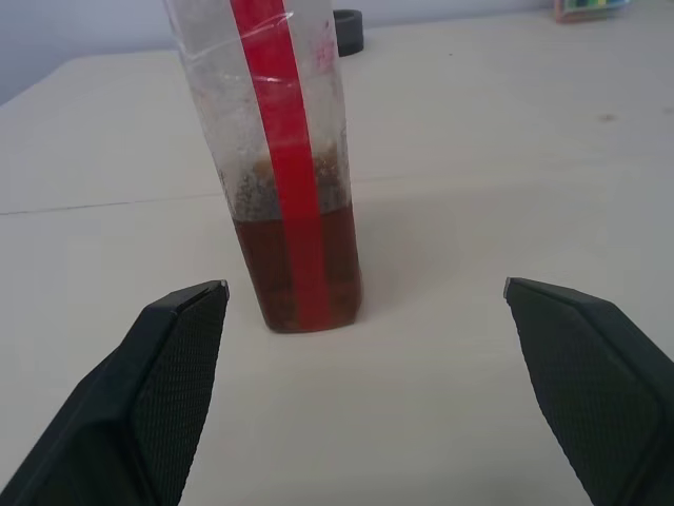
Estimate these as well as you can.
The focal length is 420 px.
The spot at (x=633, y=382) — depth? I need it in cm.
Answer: around 6.0cm
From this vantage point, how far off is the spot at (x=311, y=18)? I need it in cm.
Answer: around 11.8cm
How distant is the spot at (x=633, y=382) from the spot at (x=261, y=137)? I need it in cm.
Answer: around 11.4cm
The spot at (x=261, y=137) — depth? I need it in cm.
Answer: around 13.2cm
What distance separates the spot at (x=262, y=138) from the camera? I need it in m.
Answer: around 0.132m
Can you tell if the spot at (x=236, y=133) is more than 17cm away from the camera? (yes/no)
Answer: no
